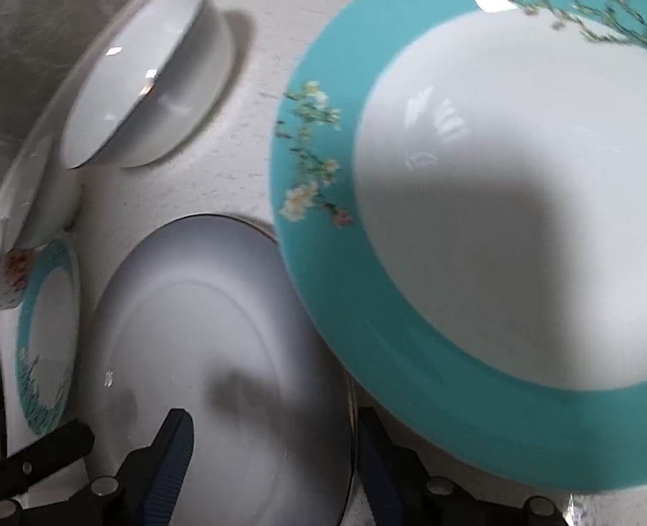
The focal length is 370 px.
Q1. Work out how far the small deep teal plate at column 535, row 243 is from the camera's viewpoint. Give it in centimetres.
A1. Maybe 10.9 centimetres.

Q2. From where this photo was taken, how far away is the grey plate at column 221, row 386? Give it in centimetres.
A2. I'd estimate 14.7 centimetres.

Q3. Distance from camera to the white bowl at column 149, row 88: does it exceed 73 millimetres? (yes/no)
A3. Yes.

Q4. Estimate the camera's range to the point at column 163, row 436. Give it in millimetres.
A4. That's 87 millimetres.

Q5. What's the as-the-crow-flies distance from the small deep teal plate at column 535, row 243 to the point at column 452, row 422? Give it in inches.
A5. roughly 2.7 inches

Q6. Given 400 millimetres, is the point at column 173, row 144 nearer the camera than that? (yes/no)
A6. Yes.

